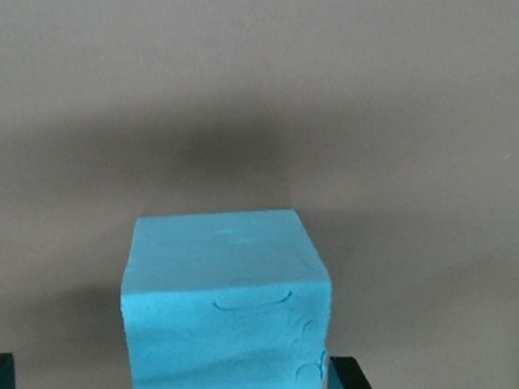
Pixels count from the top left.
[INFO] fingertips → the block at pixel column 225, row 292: 3.6 cm
